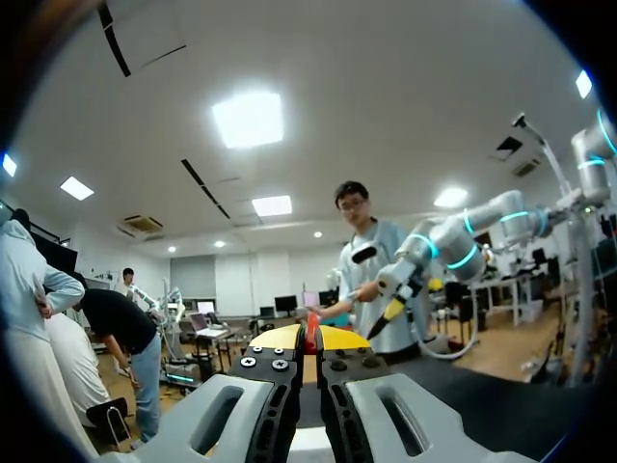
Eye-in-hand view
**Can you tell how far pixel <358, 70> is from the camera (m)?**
1.203m

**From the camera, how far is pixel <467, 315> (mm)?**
2432mm

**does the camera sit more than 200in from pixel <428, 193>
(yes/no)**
no

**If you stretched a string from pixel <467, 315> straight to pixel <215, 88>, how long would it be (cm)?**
426.9cm

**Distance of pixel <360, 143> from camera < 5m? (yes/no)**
yes

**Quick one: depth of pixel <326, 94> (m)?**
1.437m

